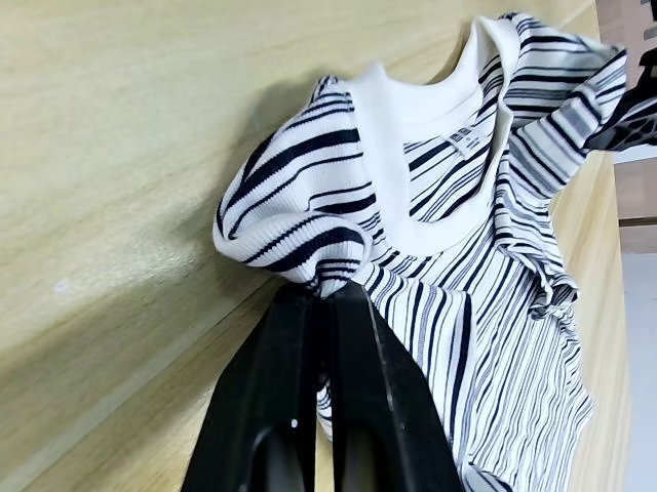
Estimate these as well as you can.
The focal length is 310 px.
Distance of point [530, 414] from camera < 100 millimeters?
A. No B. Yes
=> A
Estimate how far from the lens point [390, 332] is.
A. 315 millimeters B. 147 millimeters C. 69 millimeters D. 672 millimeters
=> C
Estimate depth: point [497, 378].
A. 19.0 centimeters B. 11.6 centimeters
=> A
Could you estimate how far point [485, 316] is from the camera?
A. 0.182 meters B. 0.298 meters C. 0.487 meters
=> A
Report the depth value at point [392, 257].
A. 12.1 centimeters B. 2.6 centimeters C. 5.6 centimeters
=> A
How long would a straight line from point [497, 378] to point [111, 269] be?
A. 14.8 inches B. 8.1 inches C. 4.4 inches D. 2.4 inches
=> B
